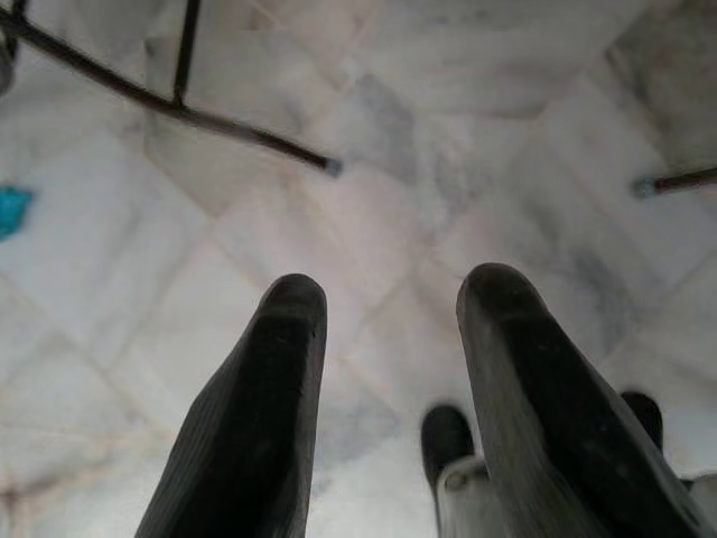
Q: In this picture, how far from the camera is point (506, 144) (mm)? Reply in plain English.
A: Measured from the camera, point (506, 144) is 705 millimeters away.
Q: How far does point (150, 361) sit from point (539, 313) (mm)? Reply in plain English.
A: The direct distance between point (539, 313) and point (150, 361) works out to 740 millimeters.
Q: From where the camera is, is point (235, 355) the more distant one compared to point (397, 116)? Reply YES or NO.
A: NO
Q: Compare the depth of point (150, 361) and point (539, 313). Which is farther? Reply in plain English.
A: Comparing point (150, 361) with point (539, 313), the object at greater depth is point (150, 361).
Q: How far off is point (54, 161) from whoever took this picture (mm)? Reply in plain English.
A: Measured from the camera, point (54, 161) is 810 millimeters away.
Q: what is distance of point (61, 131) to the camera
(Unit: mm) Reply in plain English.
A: The range from the camera to point (61, 131) is 820 millimeters.
